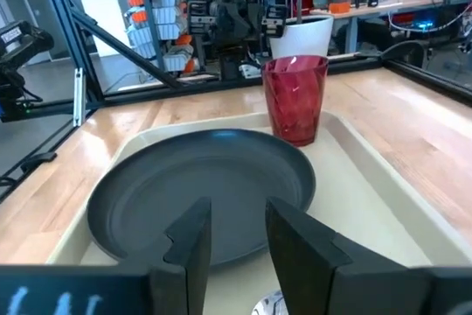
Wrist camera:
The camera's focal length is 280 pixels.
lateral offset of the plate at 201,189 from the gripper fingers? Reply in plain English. To be in line with the plate at 201,189, the fingertips should slide 2.0 centimeters to the left.
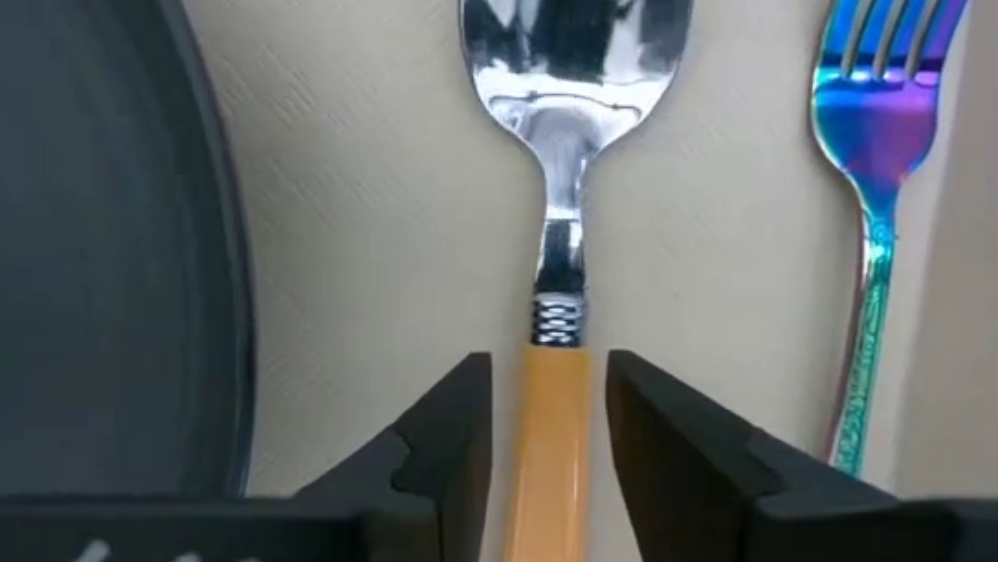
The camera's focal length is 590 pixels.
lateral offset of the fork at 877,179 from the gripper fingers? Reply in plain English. To be in line with the fork at 877,179, the fingertips should slide 6.6 centimeters to the right.
